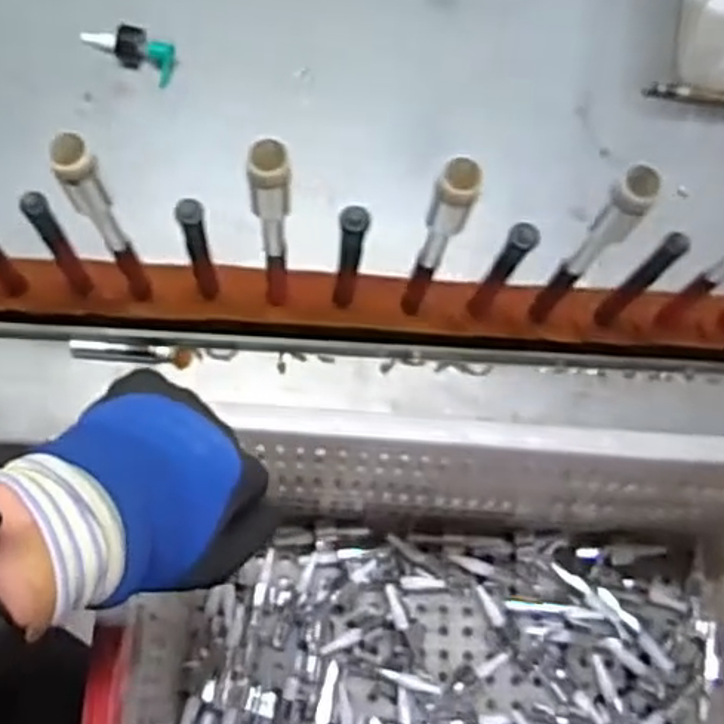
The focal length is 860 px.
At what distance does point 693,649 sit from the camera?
0.793 m

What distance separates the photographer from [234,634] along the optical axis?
2.479 feet

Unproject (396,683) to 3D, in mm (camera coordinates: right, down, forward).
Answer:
(29, 288, 758)

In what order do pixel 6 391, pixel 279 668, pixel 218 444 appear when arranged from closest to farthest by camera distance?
pixel 218 444 → pixel 6 391 → pixel 279 668

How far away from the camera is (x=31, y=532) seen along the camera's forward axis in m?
0.334

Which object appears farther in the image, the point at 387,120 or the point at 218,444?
the point at 387,120

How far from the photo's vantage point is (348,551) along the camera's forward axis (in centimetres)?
79.7

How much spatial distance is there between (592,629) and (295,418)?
40.0cm

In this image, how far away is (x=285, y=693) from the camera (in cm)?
75.0

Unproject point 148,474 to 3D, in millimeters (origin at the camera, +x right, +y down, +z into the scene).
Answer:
(-95, 50, 374)

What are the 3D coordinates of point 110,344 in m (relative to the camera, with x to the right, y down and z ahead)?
(-0.205, -0.014, 0.687)

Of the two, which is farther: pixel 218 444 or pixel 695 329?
pixel 695 329

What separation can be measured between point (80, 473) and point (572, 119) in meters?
0.576

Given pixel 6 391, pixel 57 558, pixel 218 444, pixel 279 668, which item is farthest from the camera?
pixel 279 668

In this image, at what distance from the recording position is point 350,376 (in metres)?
0.695

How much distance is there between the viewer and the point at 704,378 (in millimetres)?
731

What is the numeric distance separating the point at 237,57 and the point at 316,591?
49.1 cm

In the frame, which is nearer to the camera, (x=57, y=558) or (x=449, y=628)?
(x=57, y=558)

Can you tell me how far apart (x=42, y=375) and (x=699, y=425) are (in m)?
0.536

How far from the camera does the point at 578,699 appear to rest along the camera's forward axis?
2.515 feet

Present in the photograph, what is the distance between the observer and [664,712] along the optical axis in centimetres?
76.8

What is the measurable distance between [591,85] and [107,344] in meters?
0.480

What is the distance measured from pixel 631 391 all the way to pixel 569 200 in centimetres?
17.2
